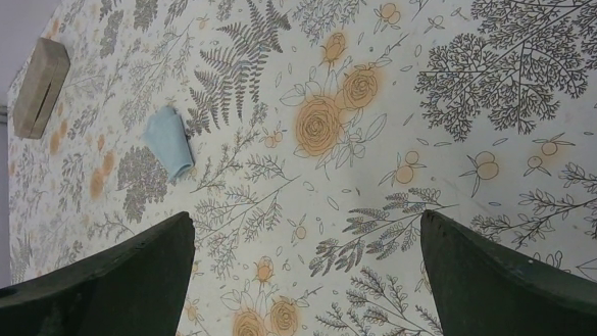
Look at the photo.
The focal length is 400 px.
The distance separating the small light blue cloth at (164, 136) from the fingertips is 29.2 cm.
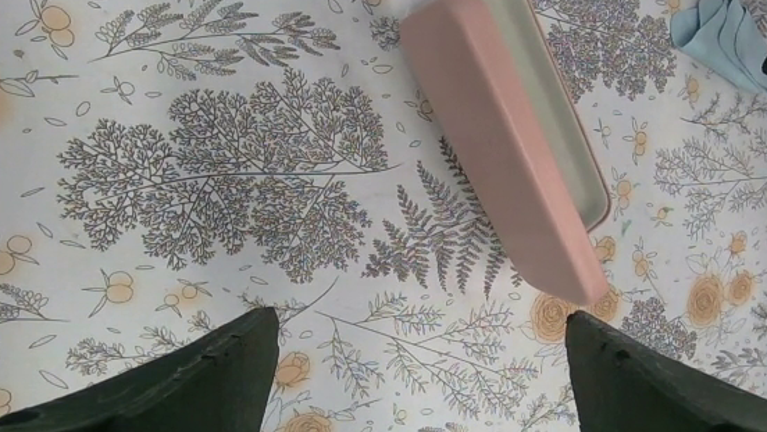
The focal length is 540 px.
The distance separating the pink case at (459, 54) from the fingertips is 13.2 cm.
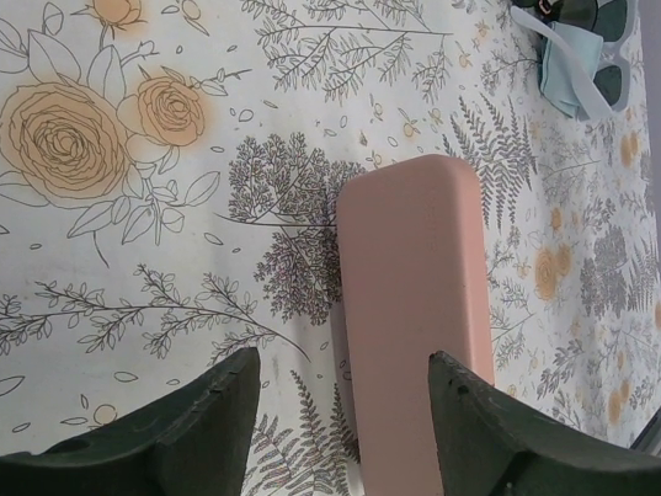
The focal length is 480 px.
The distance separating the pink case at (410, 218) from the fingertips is 6.8 cm.
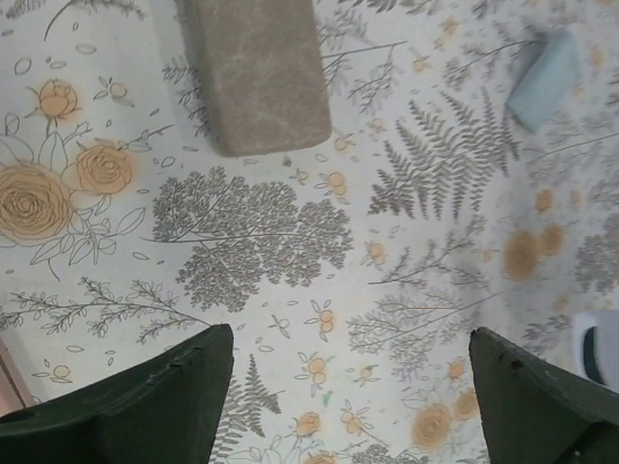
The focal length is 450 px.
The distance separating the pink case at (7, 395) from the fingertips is 18.4 cm.
